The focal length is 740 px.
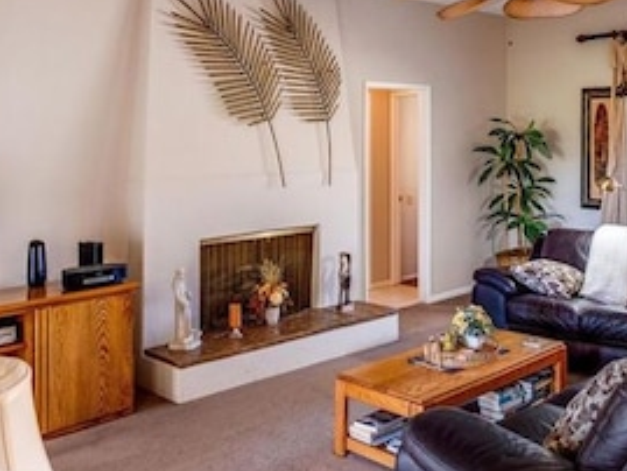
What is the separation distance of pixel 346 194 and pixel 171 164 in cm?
147

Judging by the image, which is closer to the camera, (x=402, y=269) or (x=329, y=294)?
(x=329, y=294)

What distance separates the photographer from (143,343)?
5.02m

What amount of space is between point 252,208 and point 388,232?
2.61 metres

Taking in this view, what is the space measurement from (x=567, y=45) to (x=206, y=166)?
144 inches

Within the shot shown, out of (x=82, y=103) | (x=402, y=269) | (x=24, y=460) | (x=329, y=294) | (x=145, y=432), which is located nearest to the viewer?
(x=24, y=460)

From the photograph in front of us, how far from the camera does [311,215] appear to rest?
5.72 metres

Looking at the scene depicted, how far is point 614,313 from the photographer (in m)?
4.36

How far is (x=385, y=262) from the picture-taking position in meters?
7.76

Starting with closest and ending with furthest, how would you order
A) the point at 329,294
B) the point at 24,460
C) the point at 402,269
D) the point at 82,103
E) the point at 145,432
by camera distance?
the point at 24,460 → the point at 145,432 → the point at 82,103 → the point at 329,294 → the point at 402,269

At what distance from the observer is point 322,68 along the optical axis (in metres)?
5.68

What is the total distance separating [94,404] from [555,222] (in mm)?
4411

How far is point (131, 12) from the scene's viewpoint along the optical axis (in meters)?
5.05

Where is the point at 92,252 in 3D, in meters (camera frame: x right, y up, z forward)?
(-1.23, -0.09, 4.62)

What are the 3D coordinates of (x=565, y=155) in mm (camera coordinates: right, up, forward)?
(2430, 776, 6751)

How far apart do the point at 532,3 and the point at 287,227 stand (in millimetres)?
2671

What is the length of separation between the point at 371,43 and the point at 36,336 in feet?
11.5

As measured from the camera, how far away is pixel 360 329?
5.37 meters

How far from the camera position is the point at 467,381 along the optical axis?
338cm

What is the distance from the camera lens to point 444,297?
6889mm

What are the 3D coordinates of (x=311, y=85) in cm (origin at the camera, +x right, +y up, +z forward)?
(1, 114, 562)

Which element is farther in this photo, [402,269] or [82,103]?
[402,269]
